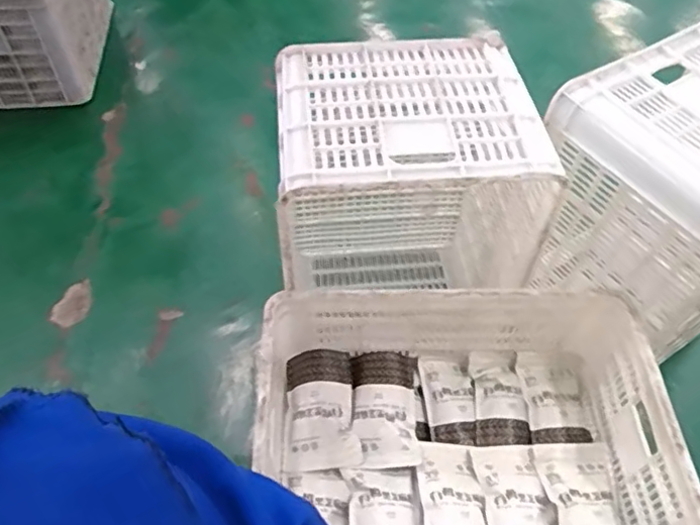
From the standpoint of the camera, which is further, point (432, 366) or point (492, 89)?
point (432, 366)

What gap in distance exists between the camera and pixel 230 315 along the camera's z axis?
4.569 feet

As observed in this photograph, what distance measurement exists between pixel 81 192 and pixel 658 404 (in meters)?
1.382

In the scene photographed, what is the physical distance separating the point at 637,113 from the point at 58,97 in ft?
5.381

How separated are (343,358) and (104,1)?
1.782m

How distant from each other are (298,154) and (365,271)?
0.625 m

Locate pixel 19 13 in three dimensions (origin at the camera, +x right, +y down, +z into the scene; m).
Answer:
(-0.871, -0.657, 1.581)

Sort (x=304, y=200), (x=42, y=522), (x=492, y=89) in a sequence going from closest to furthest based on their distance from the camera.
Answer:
(x=42, y=522) → (x=492, y=89) → (x=304, y=200)

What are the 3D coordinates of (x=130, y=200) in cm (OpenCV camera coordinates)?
(-60.4, -17.1, 165.1)

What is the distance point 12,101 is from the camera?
1.806 metres

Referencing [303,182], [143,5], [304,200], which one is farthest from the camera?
[143,5]

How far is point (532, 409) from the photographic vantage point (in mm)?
1105

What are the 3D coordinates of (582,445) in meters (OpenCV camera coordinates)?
(0.409, 0.323, 1.056)

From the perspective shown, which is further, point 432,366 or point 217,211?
point 217,211

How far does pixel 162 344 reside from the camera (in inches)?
53.35

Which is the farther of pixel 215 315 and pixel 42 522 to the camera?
pixel 215 315

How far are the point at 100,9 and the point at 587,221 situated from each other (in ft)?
6.207

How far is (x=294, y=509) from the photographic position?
1.353 feet

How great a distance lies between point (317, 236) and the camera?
4.745ft

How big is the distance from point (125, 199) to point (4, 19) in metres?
0.564

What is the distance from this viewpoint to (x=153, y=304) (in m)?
1.477

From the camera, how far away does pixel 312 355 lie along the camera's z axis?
3.692 feet

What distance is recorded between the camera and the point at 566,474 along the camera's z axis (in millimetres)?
1016
